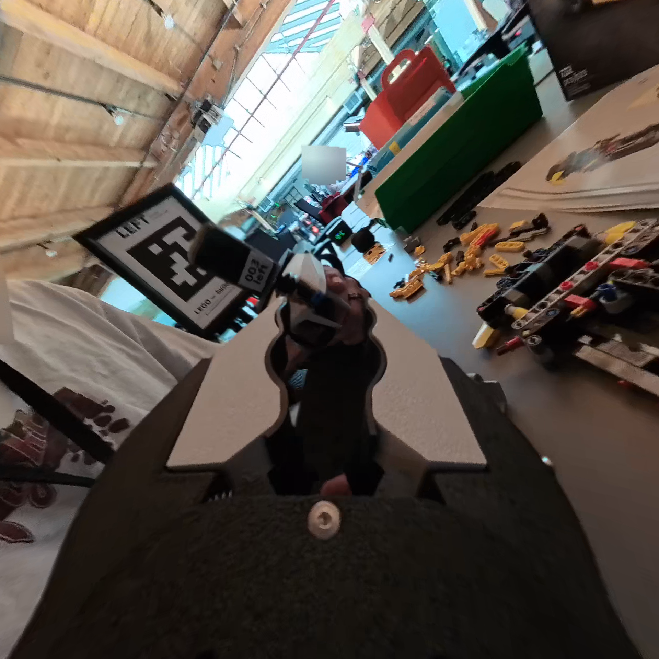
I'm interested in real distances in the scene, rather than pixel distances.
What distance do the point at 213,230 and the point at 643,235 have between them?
0.304 metres

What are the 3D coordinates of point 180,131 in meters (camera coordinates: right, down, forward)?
(-2.337, -3.099, 4.323)

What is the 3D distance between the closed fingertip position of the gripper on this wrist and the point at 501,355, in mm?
117

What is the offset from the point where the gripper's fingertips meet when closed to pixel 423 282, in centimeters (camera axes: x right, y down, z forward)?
(11.9, -4.4, 19.7)

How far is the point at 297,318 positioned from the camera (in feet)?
0.599

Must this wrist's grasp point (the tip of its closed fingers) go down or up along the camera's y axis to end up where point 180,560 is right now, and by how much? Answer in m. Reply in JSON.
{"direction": "down", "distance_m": 0.052}

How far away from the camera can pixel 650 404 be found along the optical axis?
120 millimetres

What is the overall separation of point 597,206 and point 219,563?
313 millimetres

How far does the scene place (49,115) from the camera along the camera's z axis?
297.0cm

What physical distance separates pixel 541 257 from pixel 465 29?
605.6 cm

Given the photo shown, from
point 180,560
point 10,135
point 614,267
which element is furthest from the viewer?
point 10,135

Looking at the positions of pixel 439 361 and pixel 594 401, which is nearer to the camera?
pixel 439 361

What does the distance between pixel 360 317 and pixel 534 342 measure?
153 millimetres

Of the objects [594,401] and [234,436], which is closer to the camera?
[234,436]

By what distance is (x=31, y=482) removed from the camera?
0.207 m

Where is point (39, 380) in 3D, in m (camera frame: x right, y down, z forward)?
(-0.272, 0.048, 0.260)

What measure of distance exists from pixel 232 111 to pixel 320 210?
10.808 feet

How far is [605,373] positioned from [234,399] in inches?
7.00

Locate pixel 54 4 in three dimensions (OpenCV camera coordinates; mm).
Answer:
(-2325, -2746, 2339)

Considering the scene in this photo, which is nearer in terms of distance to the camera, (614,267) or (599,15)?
(614,267)

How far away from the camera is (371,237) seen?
25.45 inches

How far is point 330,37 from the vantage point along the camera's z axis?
16.066 feet

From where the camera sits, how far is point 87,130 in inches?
137.07

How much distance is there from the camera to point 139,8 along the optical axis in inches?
113.16

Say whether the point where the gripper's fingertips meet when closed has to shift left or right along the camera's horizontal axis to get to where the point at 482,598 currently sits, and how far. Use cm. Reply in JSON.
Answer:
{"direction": "right", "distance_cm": 2.3}

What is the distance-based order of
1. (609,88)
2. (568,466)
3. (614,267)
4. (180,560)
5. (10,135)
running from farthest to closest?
(10,135), (609,88), (614,267), (568,466), (180,560)

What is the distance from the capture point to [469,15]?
386.7 cm
